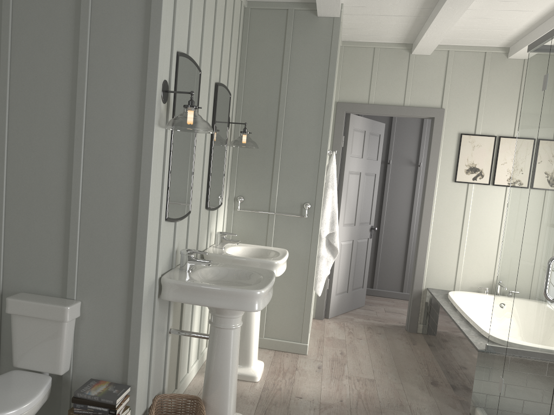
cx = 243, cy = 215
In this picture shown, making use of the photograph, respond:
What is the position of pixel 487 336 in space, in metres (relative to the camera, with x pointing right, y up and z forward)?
(1.68, -0.83, 3.28)

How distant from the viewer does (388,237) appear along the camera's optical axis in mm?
5992

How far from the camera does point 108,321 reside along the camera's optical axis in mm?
2290

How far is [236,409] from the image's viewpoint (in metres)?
2.95

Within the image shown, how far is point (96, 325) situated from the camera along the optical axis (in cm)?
230

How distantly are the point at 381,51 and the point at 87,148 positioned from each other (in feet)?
11.1

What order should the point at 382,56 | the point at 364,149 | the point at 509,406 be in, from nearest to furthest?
the point at 509,406 < the point at 382,56 < the point at 364,149

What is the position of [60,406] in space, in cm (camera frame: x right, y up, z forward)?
(-90, -95, 236)

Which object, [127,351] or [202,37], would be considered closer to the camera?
[127,351]

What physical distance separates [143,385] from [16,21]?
185cm

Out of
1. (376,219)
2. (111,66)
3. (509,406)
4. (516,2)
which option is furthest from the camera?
(376,219)

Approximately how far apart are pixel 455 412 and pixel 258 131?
2.46 m

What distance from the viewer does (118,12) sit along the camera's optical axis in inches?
84.7

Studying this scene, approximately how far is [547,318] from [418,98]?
280 cm

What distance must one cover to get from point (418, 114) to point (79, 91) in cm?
340

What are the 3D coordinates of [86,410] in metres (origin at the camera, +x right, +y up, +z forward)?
(-0.70, -0.88, 2.14)

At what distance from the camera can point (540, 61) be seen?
2672 mm

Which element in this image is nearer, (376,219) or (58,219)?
(58,219)

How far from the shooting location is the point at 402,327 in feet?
16.0

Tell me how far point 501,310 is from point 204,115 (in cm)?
215

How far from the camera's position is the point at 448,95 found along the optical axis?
4.51 meters

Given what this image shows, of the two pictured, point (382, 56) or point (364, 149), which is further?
point (364, 149)

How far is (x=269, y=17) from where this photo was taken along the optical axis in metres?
3.75
